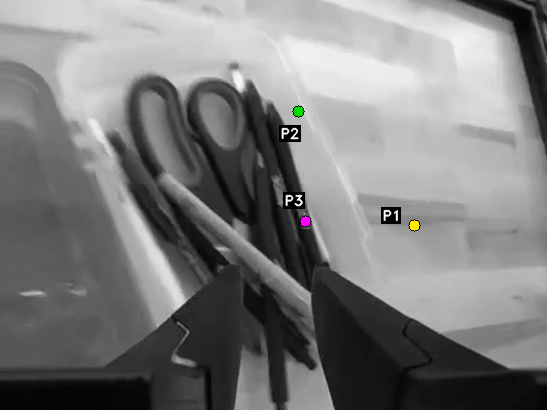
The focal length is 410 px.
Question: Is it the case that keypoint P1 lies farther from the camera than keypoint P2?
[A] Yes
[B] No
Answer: [A]

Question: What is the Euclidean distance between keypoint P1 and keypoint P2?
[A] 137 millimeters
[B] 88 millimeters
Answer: [A]

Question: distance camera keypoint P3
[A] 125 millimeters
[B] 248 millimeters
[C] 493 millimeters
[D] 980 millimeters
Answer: [B]

